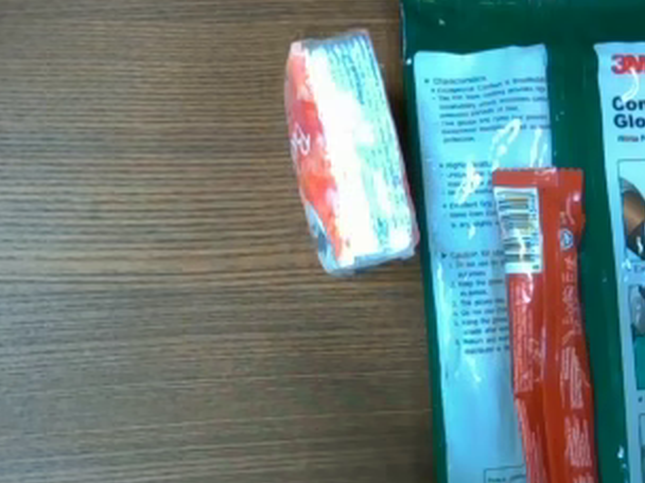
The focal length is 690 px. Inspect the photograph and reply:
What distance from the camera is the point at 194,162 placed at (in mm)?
257

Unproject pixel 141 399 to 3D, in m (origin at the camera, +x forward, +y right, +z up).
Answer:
(0.251, -0.065, -0.057)

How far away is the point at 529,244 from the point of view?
0.25 metres

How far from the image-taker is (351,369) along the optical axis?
26.0 cm

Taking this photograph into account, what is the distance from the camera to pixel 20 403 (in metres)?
0.25

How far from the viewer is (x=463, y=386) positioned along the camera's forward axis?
25.0cm

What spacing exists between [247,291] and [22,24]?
0.13 meters

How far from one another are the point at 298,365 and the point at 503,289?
0.263ft

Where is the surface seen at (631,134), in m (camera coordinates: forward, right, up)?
(0.259, 0.117, 0.041)

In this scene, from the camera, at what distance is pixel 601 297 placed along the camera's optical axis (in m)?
0.25

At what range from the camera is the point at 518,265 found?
24.7 centimetres

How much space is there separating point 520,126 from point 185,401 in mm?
161

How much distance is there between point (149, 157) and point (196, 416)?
9.6 centimetres

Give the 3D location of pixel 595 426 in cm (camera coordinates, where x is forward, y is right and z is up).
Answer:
(24.8, 9.7, -6.6)

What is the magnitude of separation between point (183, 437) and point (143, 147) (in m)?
0.11

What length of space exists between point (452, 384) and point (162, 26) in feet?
0.56

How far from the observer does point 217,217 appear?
10.11 inches

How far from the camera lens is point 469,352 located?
0.25 metres
